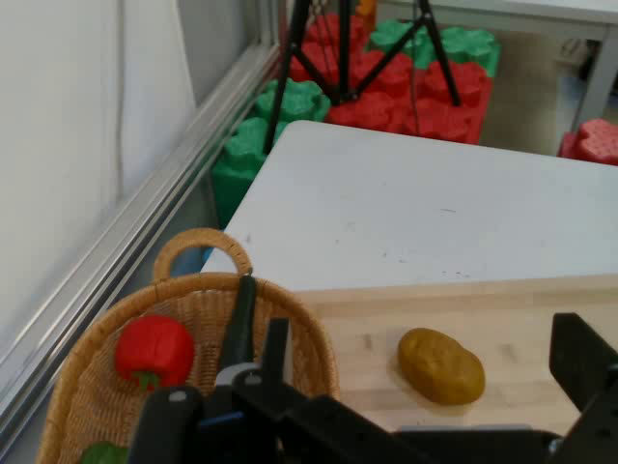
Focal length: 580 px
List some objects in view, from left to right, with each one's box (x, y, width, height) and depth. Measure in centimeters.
wicker basket: [37, 229, 302, 235], 58.4 cm
red bell pepper: [115, 315, 79, 75], 57.5 cm
green plastic block: [211, 117, 76, 111], 105.3 cm
dark green cucumber: [219, 275, 38, 96], 56.5 cm
white table: [226, 122, 392, 169], 85.6 cm
green plastic block: [255, 78, 75, 45], 117.2 cm
black tripod: [264, 0, 197, 154], 122.2 cm
red plastic block: [290, 43, 49, 41], 131.1 cm
wooden cutting board: [298, 276, 320, 158], 67.2 cm
red plastic block: [325, 92, 78, 40], 119.3 cm
red plastic block: [351, 50, 61, 49], 127.9 cm
green plastic block: [369, 20, 132, 57], 146.7 cm
brown potato: [398, 328, 88, 77], 57.4 cm
red plastic block: [402, 99, 71, 44], 119.5 cm
red plastic block: [559, 119, 59, 46], 103.7 cm

